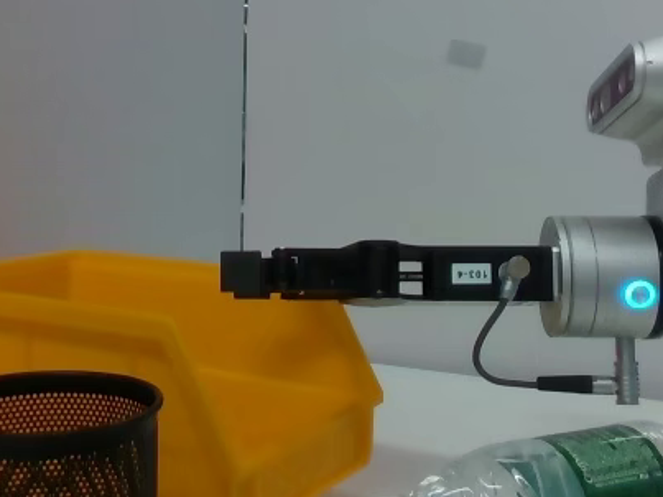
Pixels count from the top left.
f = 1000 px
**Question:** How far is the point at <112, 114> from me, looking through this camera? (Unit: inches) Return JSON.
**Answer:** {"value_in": 28}

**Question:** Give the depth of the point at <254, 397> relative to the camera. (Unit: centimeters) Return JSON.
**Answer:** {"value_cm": 56}

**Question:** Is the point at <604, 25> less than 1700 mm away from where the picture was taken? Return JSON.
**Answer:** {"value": true}

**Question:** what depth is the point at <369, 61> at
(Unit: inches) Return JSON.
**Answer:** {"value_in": 33}

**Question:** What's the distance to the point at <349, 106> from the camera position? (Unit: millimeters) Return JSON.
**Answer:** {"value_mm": 852}

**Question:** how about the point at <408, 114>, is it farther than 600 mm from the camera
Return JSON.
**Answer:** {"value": true}

